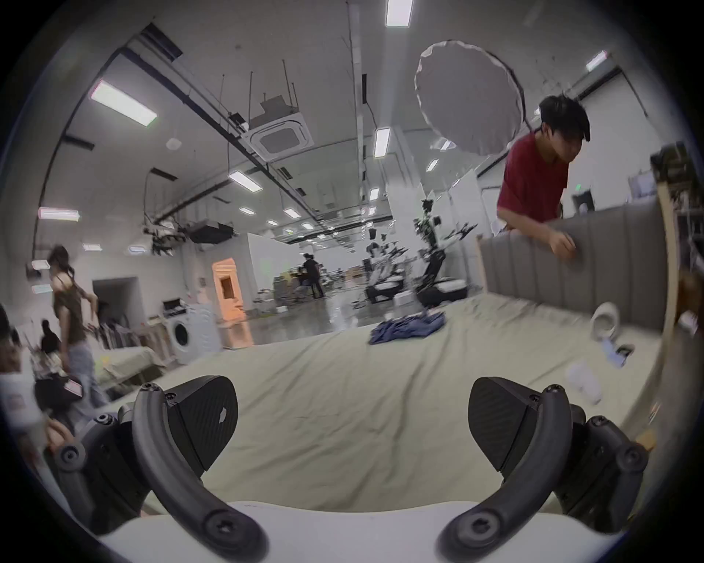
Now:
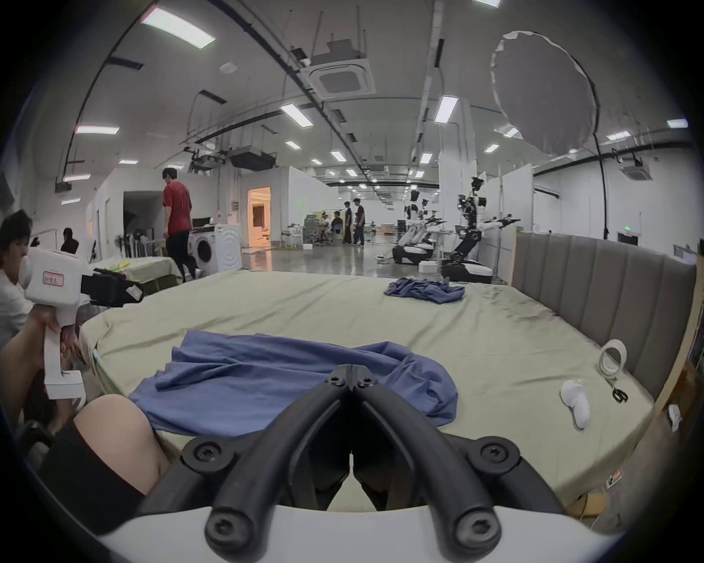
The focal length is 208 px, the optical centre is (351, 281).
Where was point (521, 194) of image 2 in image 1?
[471, 201]
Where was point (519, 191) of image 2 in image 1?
[468, 198]
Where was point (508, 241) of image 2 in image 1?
[472, 249]
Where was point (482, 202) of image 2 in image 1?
[437, 221]
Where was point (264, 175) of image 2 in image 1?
[225, 246]
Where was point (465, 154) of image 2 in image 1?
[409, 179]
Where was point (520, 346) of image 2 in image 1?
[514, 352]
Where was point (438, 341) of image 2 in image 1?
[434, 377]
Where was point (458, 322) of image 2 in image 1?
[448, 349]
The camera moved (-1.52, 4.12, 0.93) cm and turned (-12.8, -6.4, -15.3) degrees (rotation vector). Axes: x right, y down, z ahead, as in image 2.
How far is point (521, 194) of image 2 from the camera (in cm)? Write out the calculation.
Match in image 1: (471, 201)
Lens distortion: too large to triangulate
Estimated depth ≈ 210.4 cm
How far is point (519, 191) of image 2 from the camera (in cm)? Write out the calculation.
Match in image 1: (468, 198)
Lens distortion: too large to triangulate
Estimated depth ≈ 213.2 cm
